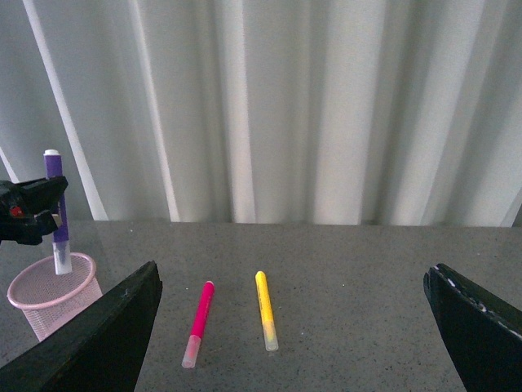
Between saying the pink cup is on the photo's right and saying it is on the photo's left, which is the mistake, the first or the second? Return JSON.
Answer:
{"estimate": "the first"}
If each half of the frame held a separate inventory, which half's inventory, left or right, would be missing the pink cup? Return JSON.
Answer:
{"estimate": "right"}
